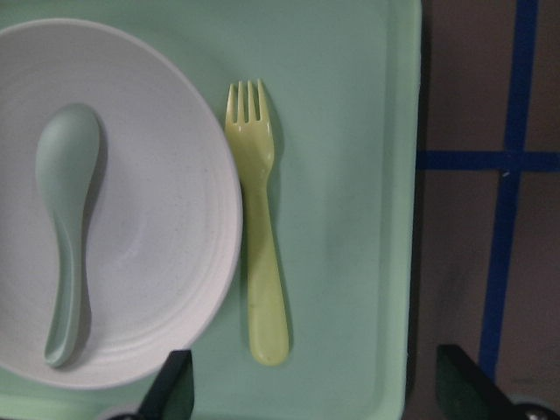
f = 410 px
The surface at (61, 353) has a depth from the camera of 24 cm.
The depth of the surface at (66, 311) is 24 cm.
Along the camera's viewing axis, the surface at (129, 121) is 22 cm out.
The picture puts the surface at (67, 118) at a depth of 22 cm.
The surface at (377, 210) has a depth from the camera of 21 cm.
